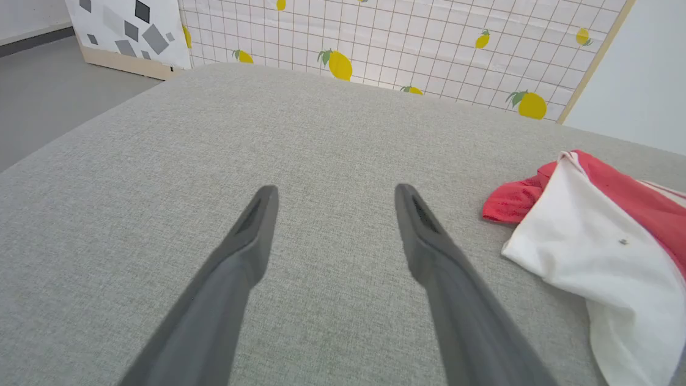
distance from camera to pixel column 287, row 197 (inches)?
around 9.4 in

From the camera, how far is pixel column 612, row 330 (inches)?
around 7.4 in

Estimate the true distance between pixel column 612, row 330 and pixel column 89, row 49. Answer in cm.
around 166.5 cm

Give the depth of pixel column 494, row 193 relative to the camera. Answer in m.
around 0.251 m

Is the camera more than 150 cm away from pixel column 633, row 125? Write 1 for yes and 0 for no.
0

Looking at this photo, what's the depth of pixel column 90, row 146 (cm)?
around 26.6 cm

